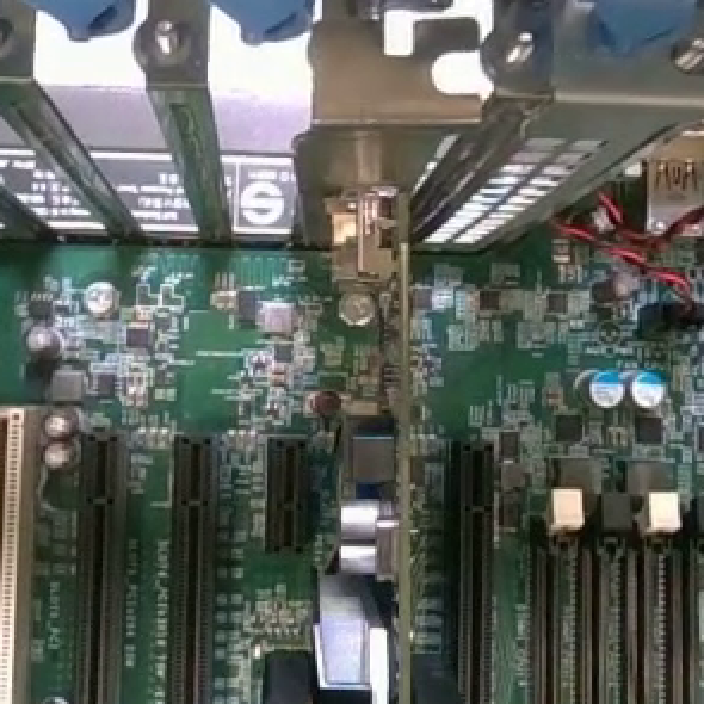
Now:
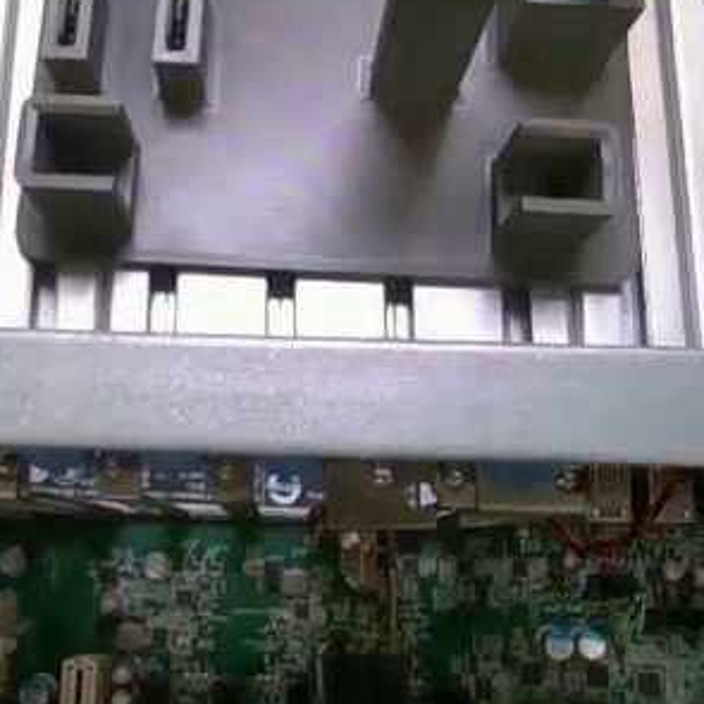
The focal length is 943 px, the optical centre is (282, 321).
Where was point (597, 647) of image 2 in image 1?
[652, 392]
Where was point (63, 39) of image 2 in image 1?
out of view
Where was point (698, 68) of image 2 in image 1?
out of view
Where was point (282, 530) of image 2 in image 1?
[260, 255]
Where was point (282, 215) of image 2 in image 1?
out of view
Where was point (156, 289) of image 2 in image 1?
out of view
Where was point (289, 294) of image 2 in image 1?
out of view
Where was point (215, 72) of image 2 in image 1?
out of view
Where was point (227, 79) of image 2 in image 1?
out of view
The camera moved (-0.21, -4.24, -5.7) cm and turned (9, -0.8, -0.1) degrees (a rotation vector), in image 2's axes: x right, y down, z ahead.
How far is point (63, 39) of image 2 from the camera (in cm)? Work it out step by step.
In image 1: out of view, so can't triangulate
Depth by eye ≈ 30.7 cm
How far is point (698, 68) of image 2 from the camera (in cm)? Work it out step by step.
In image 1: out of view, so can't triangulate
Depth by eye ≈ 34.0 cm
